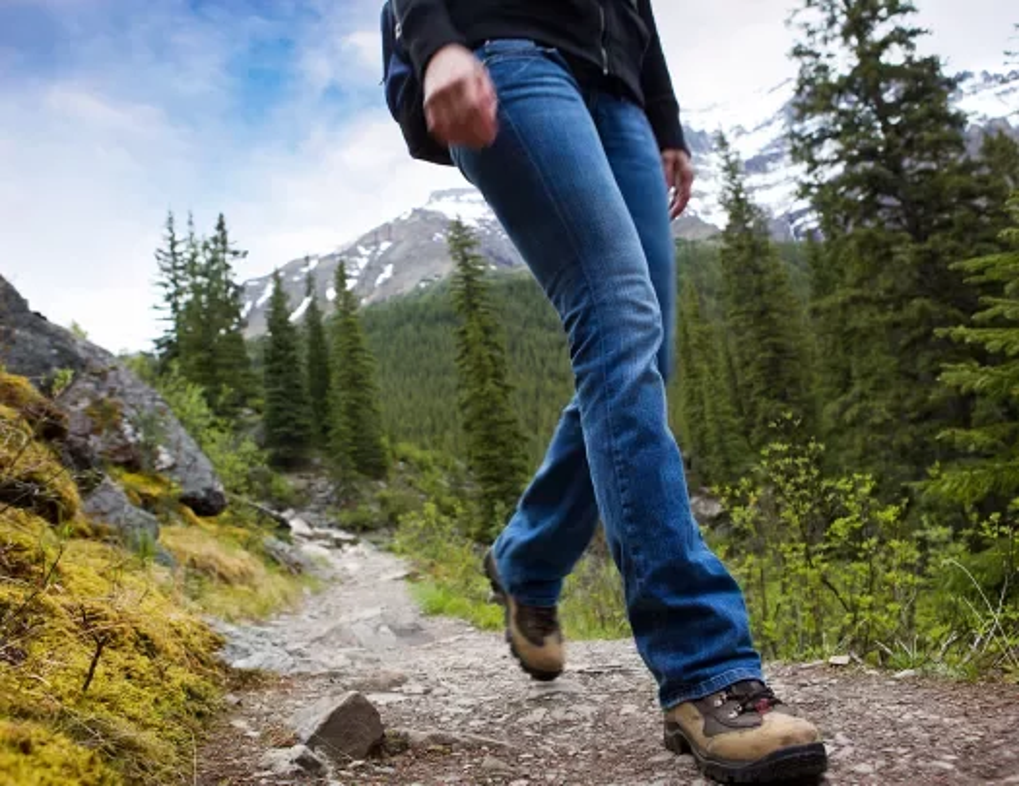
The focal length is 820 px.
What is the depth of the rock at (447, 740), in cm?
224.0
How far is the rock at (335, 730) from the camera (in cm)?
211.5
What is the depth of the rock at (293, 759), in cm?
193.6
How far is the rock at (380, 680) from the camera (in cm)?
329.7
